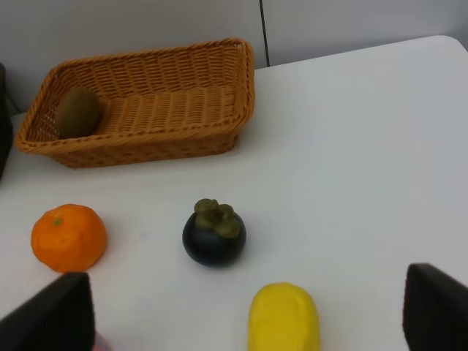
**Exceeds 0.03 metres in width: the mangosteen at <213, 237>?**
Yes

